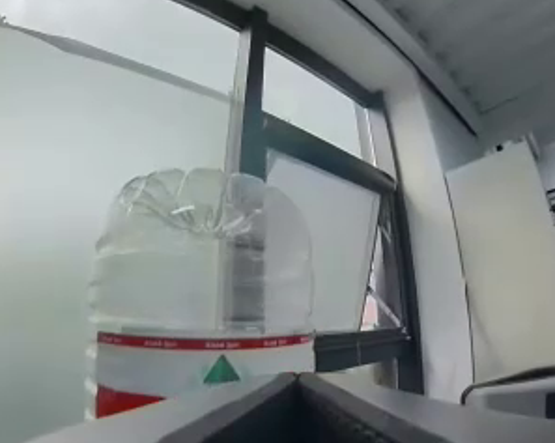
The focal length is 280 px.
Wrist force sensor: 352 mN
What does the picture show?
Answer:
A large clear plastic bottle with a red and white label stands in front of a dark-framed window, with part of the gripper at the bottom edge.
Guess how far the bottle near (202, 305) is from the lens.
Answer:
Close to 19.6 centimeters.
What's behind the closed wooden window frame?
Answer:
The window frame is dark grey rather than wooden, and one pane is tilted open.
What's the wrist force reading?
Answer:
352 mN
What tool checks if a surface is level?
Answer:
A spirit level
